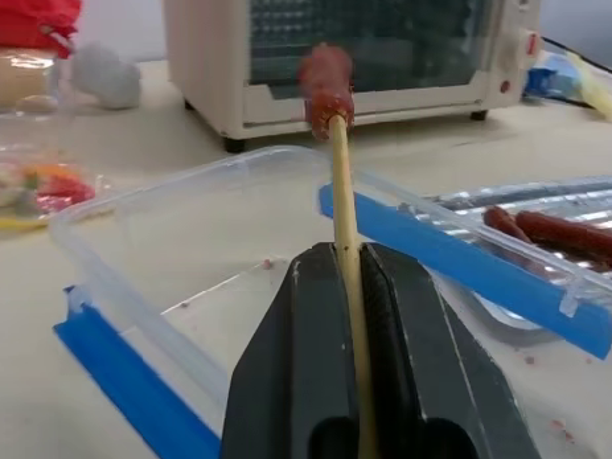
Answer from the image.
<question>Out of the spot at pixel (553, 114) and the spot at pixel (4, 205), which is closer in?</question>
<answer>The spot at pixel (4, 205)</answer>
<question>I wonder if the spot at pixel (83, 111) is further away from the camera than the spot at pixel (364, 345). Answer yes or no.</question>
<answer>Yes</answer>
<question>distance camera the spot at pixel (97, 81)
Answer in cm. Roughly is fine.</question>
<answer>Around 49 cm</answer>
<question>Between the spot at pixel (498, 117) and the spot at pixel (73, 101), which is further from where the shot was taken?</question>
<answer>The spot at pixel (498, 117)</answer>
